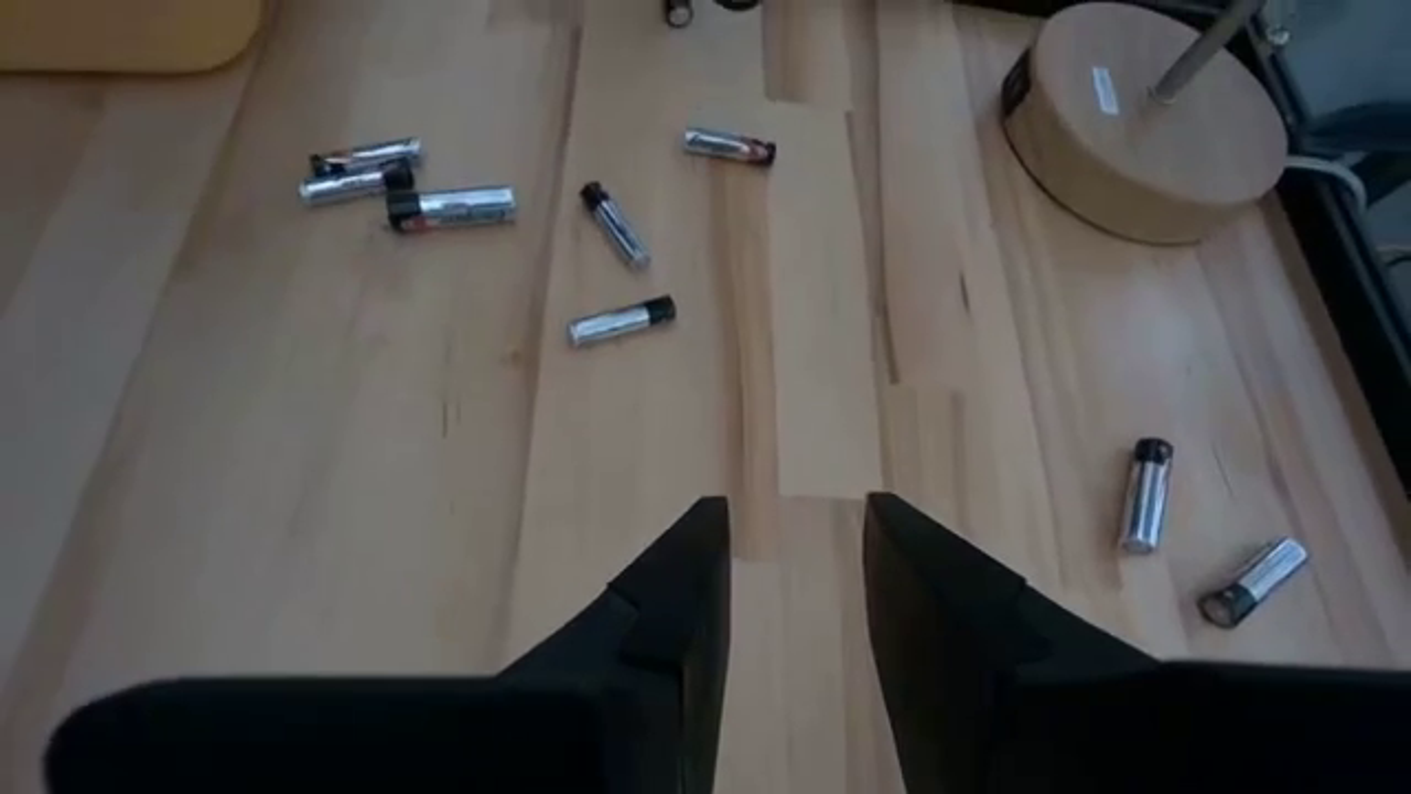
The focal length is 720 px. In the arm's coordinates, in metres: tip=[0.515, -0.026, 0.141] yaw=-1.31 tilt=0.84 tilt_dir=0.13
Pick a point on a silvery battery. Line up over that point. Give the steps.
Silvery battery: at (1149, 481)
Spot straight below the gripper: (676, 653)
Error right in the picture ≈ 0.188 m
Error up in the picture ≈ 0.069 m
Picture right, in the arm's axes = (cos(yaw), sin(yaw)) = (cos(-1.31), sin(-1.31)) = (0.258, -0.966)
Picture up, in the arm's axes = (-sin(yaw), cos(yaw)) = (0.966, 0.258)
Move = error right × picture right + error up × picture up = 0.188 × (0.258, -0.966) + 0.069 × (0.966, 0.258) = (0.115, -0.164) m
Target = tip + move = (0.515, -0.026) + (0.115, -0.164) = (0.630, -0.190) m
Distance to move = √(0.115² + (-0.164)²) = 0.200 m
Lined up to begin with (within 0.02 m)? 0.200 ≥ 0.02, so no
